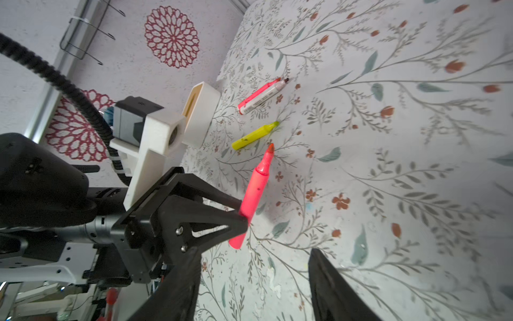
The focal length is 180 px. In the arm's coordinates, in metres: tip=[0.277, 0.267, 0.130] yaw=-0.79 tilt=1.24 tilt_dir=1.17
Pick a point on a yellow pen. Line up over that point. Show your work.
Yellow pen: pixel (266, 128)
Where the gripper would land: (350, 268)
Gap right in the picture ~ -0.073 m
Gap up in the picture ~ 0.192 m
Picture right, in the arm's axes = (cos(yaw), sin(yaw)) = (cos(-0.79), sin(-0.79)) = (0.704, -0.710)
Picture up, in the arm's axes = (-sin(yaw), cos(yaw)) = (0.710, 0.704)
Move = gap right * picture right + gap up * picture up = -0.073 * (0.704, -0.710) + 0.192 * (0.710, 0.704) = (0.085, 0.187) m
New position = tip + move = (0.277, 0.267) + (0.085, 0.187) = (0.362, 0.454) m
Distance to move = sqrt(0.085**2 + 0.187**2) = 0.205 m
Lined up to begin with (within 0.02 m)? 0.205 >= 0.02, so no
